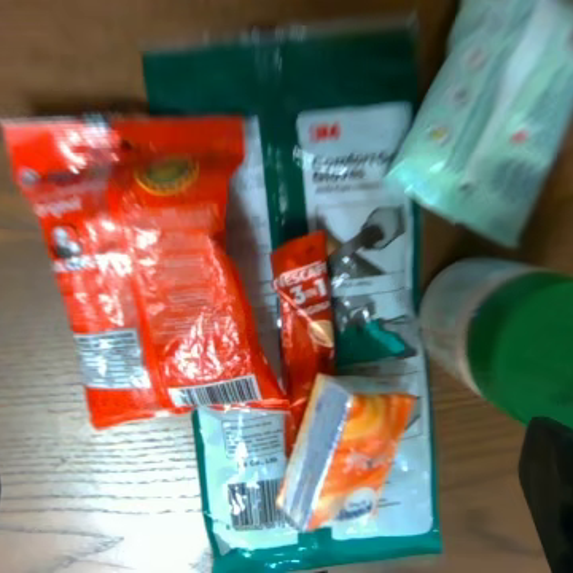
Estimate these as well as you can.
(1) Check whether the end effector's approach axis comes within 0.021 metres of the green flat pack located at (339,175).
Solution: nope
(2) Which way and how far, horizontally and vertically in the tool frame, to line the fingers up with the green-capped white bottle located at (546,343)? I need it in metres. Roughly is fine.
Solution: right by 0.12, then down by 0.04
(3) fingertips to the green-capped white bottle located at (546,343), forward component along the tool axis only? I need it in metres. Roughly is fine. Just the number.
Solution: 0.11
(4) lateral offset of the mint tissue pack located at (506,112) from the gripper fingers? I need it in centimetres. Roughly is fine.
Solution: right by 13
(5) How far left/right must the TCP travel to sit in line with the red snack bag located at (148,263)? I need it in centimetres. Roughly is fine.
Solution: left by 5
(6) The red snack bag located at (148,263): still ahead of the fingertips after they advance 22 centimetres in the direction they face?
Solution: nope
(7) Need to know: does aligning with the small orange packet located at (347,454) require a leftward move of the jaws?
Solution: nope
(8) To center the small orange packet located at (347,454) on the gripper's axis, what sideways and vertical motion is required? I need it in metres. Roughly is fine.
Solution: right by 0.05, then down by 0.10
